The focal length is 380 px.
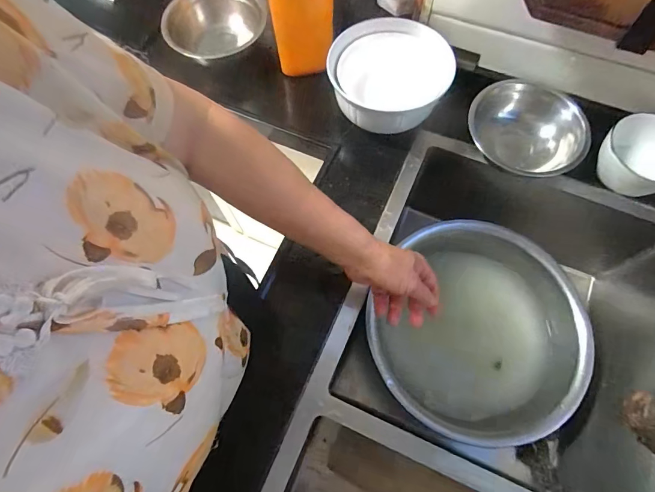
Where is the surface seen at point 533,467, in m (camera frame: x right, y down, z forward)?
(0.327, 0.351, 0.609)

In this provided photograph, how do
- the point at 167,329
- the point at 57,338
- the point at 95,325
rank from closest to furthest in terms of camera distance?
the point at 57,338 → the point at 95,325 → the point at 167,329

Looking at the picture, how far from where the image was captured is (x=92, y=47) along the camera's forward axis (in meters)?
0.258

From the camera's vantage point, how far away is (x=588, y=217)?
598mm

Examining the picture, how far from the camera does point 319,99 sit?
0.686 meters

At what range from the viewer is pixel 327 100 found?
67.9 cm

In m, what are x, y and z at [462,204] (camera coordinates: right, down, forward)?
(0.250, -0.076, 0.709)

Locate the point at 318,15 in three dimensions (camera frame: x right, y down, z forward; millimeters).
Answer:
(-13, -335, 557)

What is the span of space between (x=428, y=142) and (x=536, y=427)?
0.440 m

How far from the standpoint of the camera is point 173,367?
0.266m

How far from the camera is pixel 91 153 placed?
24.2 cm

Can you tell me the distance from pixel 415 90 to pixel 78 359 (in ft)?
1.589

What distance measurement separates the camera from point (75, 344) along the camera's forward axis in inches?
8.83

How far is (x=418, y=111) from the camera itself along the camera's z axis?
1.696ft

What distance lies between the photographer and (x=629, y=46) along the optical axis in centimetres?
44.0

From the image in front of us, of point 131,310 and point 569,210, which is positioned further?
point 569,210

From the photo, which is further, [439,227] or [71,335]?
[439,227]

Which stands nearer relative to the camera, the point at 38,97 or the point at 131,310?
the point at 38,97

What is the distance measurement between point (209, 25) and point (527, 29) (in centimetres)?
51.3

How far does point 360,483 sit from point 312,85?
63.5 centimetres

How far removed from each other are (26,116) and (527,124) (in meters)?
0.616

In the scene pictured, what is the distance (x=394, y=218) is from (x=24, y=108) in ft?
1.430

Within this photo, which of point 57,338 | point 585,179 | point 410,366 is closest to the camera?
point 57,338
